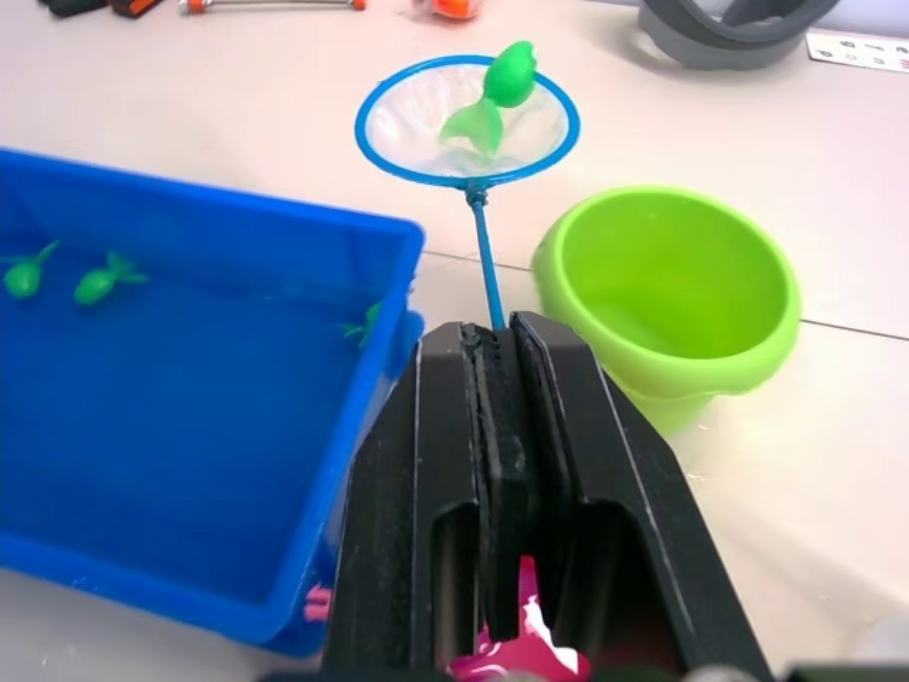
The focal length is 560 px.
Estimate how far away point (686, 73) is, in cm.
51.6
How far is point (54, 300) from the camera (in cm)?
32.8
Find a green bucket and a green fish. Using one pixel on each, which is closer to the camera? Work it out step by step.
Green bucket: at (666, 300), depth ≈ 30.6 cm
Green fish: at (490, 95), depth ≈ 19.2 cm
Depths: 19.2 < 30.6
Answer: green fish
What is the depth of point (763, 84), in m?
0.50
